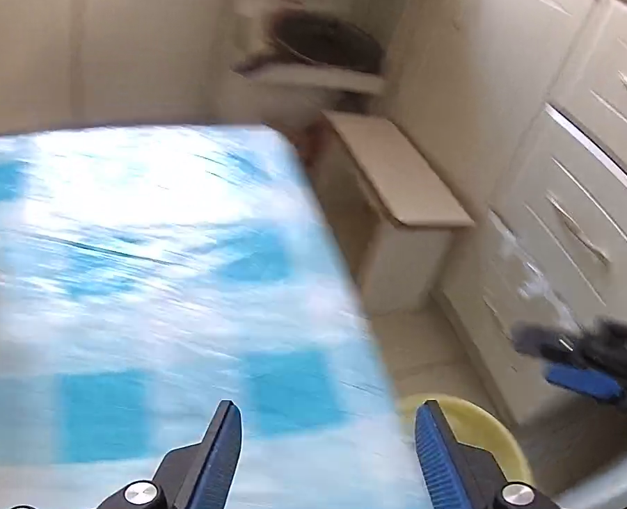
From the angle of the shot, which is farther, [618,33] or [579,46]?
[579,46]

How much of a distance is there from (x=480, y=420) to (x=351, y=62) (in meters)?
0.814

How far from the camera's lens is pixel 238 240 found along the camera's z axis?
32.2 centimetres

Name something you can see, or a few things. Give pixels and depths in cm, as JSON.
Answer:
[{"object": "table", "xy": [120, 282], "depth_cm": 26.8}]

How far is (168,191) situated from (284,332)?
164mm

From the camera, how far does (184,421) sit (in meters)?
0.213

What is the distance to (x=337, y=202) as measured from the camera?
1077mm

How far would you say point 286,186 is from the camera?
1.259 feet

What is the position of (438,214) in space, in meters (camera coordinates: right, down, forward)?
(0.221, -0.074, 0.737)

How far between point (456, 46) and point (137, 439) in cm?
85.2

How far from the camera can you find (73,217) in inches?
11.76

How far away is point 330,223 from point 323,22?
0.502 m

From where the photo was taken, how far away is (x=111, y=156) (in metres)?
0.362

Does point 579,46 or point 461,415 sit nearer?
point 461,415

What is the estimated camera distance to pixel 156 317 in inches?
10.12

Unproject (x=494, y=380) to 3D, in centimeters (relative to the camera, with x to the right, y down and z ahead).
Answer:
(33.4, 22.5, 71.6)

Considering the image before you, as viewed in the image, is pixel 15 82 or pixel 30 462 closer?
pixel 30 462

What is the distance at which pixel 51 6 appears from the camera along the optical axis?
74.5cm
